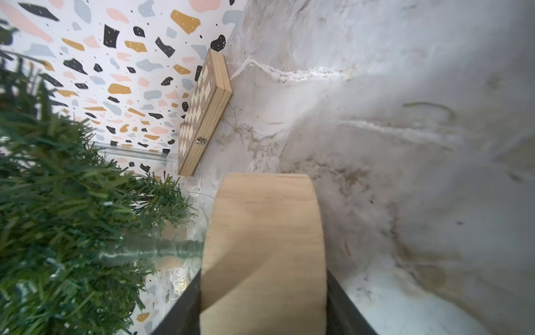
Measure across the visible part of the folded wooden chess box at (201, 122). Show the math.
True size: about 25.6 cm
Edge pixels: (183, 176), (224, 59)
Size in pixels = sqrt((224 - 183)^2 + (176 - 59)^2) = 124 px
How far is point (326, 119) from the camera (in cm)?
15.3
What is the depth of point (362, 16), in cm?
13.9
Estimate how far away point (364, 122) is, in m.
0.128
